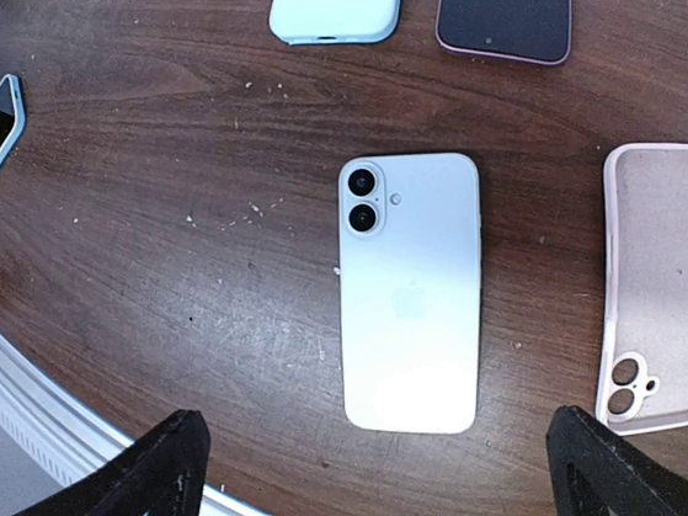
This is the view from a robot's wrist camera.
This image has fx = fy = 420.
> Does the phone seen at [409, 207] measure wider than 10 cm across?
No.
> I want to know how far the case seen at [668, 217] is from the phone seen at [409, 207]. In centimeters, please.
13.7 cm.
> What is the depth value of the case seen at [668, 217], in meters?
0.177 m.
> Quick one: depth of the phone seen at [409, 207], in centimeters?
20.6 cm.
